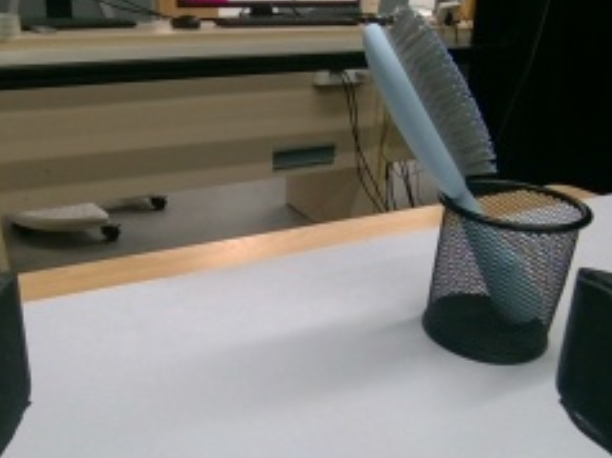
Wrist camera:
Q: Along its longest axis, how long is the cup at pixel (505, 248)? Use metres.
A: 0.127 metres.
